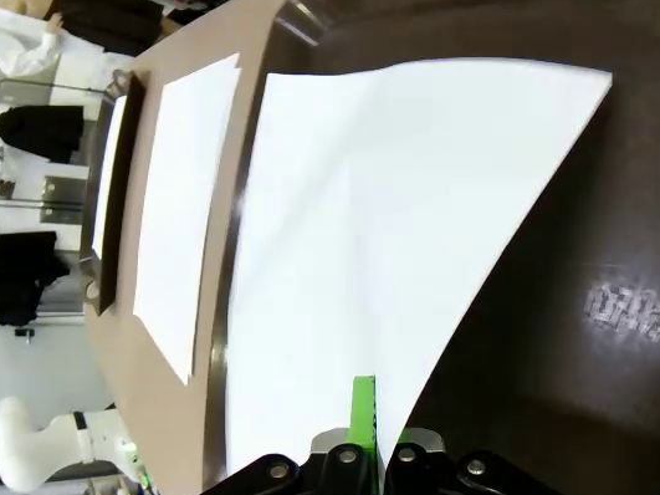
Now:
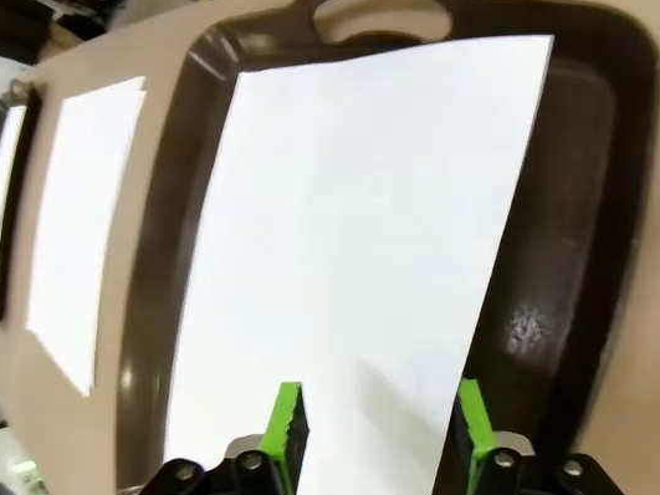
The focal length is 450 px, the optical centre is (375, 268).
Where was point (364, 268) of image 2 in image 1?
[478, 255]
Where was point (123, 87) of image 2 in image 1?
[219, 66]
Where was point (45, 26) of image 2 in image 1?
[156, 22]
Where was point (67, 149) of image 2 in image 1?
[169, 134]
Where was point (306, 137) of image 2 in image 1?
[408, 100]
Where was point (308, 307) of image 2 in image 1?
[412, 302]
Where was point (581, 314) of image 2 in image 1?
out of view
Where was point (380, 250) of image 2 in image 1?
[498, 233]
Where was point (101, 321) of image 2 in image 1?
[200, 308]
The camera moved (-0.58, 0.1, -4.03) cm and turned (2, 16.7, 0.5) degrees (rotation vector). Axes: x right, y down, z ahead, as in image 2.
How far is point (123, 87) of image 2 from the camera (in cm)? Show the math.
Match in image 1: (219, 66)
Lens distortion: too large to triangulate
Depth ≈ 36.3 cm
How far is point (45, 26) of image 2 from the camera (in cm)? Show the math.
Match in image 1: (156, 22)
Lens distortion: too large to triangulate
Depth ≈ 149.0 cm
